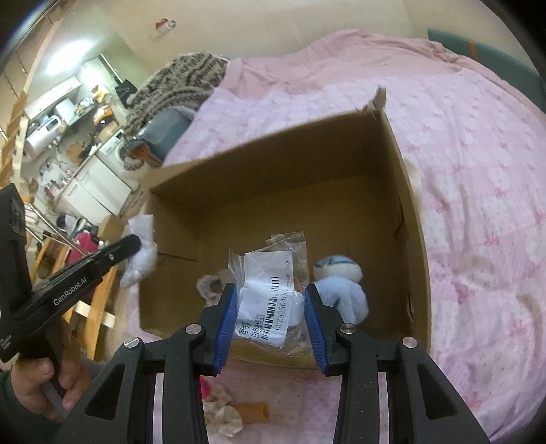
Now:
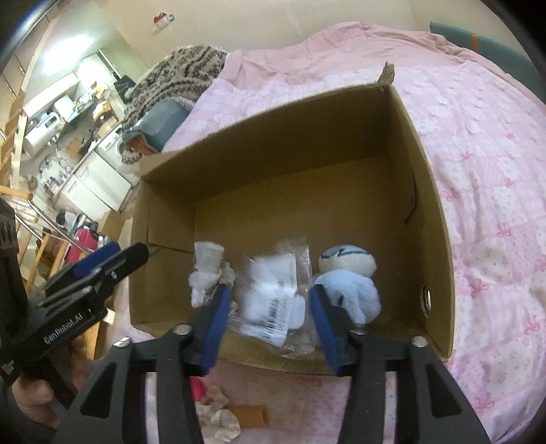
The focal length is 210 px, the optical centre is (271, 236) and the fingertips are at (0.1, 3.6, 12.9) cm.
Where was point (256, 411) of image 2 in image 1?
[258, 408]
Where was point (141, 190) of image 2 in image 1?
[147, 201]
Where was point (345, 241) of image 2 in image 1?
[338, 252]
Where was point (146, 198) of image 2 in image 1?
[153, 209]
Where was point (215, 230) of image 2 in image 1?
[219, 240]
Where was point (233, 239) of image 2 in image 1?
[236, 249]
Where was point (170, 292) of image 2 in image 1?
[177, 298]
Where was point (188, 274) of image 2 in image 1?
[195, 281]
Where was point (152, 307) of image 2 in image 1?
[160, 312]
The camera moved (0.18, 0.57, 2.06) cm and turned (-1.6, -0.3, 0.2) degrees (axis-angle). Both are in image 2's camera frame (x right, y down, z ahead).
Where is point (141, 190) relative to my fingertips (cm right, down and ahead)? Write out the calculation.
Same point in image 1: (147, 201)
Lens distortion: too large to triangulate
Estimated depth: about 21.8 cm
Right of the camera: about -16.0 cm
Down from the camera: about -5.7 cm
Offset = (right, down, depth) - fingertips = (-16.0, -5.7, 21.8) - (0.1, 3.6, 12.9) = (-16.1, -9.3, 8.9) cm
Between the fingers? no
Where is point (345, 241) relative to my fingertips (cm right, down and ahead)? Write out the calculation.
Same point in image 1: (338, 252)
Lens distortion: small
Corrected for the turn = (338, 252) rotated by (1.6, 0.3, -0.2) degrees = (339, 246)
Disparity in x = 339 - 345 = -6 px, too small to triangulate
Estimated depth: about 19.8 cm
Right of the camera: about 7.2 cm
Down from the camera: about 0.5 cm
Offset = (right, down, depth) - fingertips = (7.2, 0.5, 19.8) - (0.1, 3.6, 12.9) = (7.1, -3.1, 6.9) cm
Between the fingers? no
